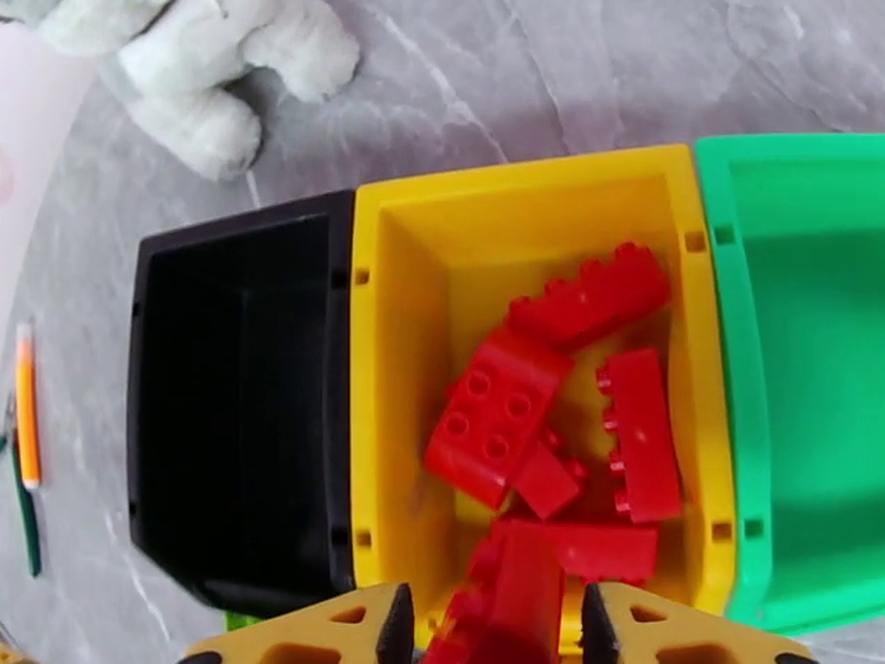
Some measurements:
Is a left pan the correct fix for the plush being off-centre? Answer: Yes.
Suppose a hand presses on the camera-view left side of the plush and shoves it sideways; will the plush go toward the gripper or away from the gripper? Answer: Toward the gripper.
